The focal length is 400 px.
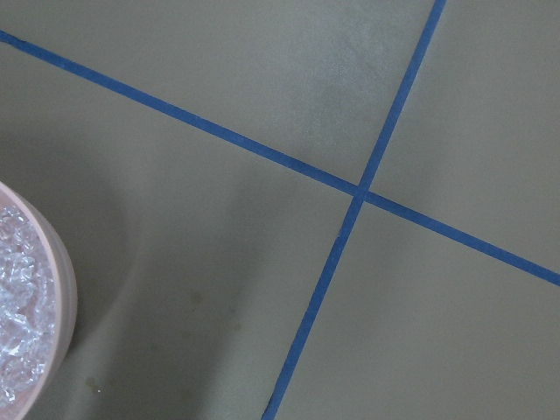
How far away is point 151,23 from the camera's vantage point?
1.212 feet

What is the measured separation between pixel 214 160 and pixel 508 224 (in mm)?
273

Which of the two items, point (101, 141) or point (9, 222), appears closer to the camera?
point (9, 222)

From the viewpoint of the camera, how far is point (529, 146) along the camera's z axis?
0.379 m

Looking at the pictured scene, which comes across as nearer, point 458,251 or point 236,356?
point 236,356

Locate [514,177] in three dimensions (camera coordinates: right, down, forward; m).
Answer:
(0.216, -0.029, 0.375)

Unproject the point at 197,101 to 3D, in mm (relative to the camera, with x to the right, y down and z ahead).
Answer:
(-75, -96, 364)

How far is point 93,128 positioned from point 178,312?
0.177 meters

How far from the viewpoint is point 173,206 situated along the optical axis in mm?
351

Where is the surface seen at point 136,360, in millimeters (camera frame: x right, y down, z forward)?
(-119, 126, 335)

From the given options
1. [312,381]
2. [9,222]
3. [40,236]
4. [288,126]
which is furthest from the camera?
[288,126]

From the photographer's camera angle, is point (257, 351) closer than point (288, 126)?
Yes

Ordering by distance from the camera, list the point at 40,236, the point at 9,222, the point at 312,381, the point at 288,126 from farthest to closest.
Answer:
the point at 288,126 → the point at 312,381 → the point at 9,222 → the point at 40,236

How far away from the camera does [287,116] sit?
368 mm

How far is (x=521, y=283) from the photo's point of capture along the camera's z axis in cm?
36.4

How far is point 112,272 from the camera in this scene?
34.2 centimetres

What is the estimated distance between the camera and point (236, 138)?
36.2 cm

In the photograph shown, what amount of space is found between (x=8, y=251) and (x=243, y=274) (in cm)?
17.9

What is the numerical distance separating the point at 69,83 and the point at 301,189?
0.226 meters

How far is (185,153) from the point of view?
0.357 m

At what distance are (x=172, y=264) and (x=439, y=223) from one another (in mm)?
239

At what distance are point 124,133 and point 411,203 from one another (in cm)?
26.3

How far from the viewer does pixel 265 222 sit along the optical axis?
1.166ft
